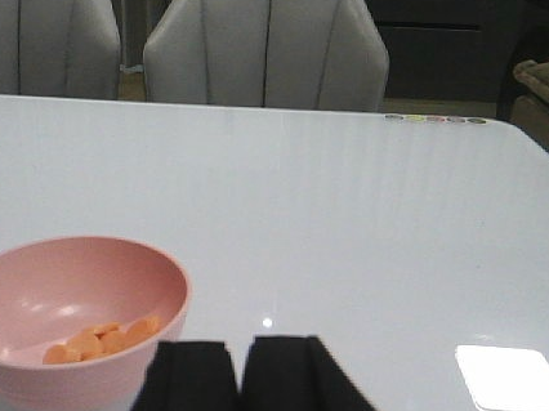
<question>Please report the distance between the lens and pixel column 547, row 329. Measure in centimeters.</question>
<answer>~45.9 centimetres</answer>
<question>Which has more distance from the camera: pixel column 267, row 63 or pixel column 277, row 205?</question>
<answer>pixel column 267, row 63</answer>
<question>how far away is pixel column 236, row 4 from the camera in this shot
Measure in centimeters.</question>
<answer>~127.7 centimetres</answer>
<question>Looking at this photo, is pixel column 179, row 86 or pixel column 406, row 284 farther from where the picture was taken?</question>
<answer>pixel column 179, row 86</answer>
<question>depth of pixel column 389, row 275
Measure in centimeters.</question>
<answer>~51.1 centimetres</answer>
